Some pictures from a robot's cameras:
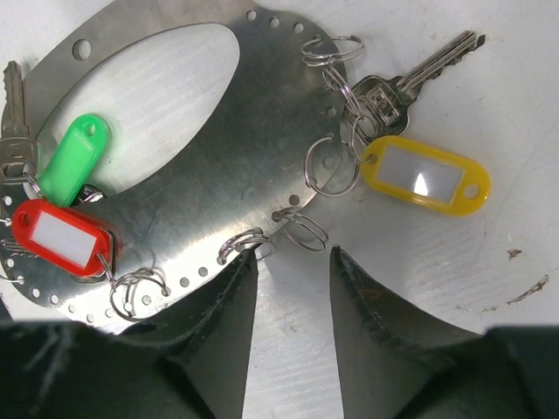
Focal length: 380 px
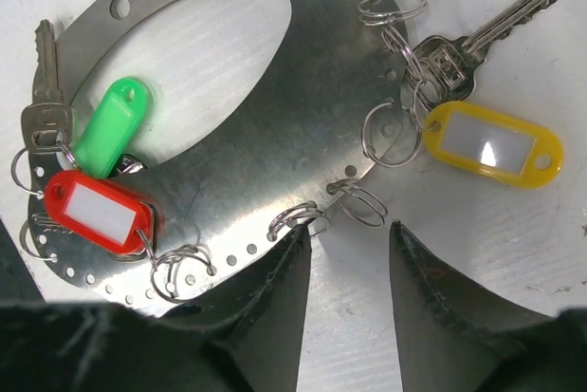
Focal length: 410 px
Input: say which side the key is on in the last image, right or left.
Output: Left
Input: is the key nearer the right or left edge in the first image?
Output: Left
